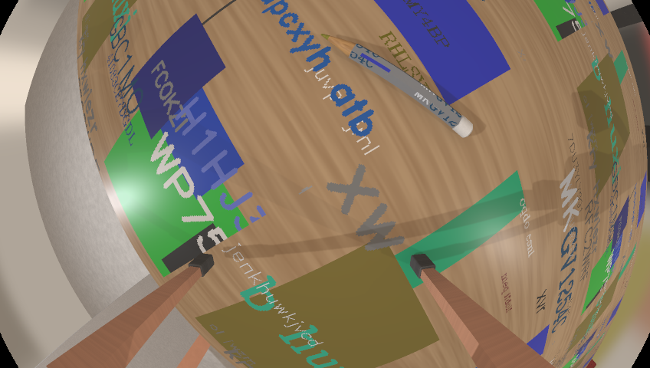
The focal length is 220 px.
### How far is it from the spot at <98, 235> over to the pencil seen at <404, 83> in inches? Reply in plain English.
The distance separating the spot at <98, 235> and the pencil seen at <404, 83> is roughly 95.9 inches.

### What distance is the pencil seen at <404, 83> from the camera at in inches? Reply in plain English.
From where the picture was taken, the pencil seen at <404, 83> is about 3.5 inches away.

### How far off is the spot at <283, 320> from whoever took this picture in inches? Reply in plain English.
Relative to the camera, the spot at <283, 320> sits at a depth of 4.8 inches.

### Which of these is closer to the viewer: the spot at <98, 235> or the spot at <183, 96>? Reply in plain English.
Comparing the spot at <98, 235> and the spot at <183, 96>, the smaller distance from the camera belongs to the spot at <183, 96>.

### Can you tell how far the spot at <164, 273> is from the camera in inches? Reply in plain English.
Looking through the camera, the spot at <164, 273> is about 4.9 inches away.

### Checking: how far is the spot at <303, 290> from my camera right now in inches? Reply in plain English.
From the viewpoint of this photo, the spot at <303, 290> is 4.6 inches away.

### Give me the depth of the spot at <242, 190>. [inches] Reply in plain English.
The spot at <242, 190> has a depth from the camera of 4.3 inches.

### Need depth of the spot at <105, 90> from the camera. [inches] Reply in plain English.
The estimated depth of the spot at <105, 90> from the camera is 4.1 inches.

